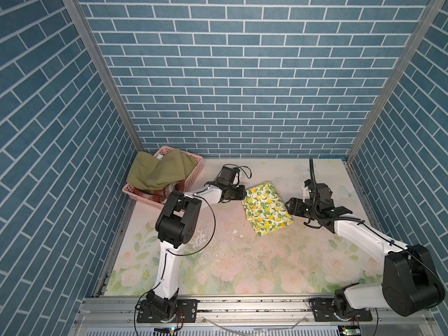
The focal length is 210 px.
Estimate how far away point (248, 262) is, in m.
0.866
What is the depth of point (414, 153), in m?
0.815
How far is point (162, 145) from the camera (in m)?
1.191
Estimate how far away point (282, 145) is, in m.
1.216
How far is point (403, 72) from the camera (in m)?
0.878
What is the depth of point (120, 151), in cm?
103.5
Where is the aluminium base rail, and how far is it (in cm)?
(259, 322), 73.5 cm
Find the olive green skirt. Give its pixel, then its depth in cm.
(146, 171), 108.8 cm
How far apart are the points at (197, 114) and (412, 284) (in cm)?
99.1
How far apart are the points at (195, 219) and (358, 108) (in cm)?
94.3
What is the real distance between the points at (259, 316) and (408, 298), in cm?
48.0
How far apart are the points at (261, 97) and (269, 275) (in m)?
0.767
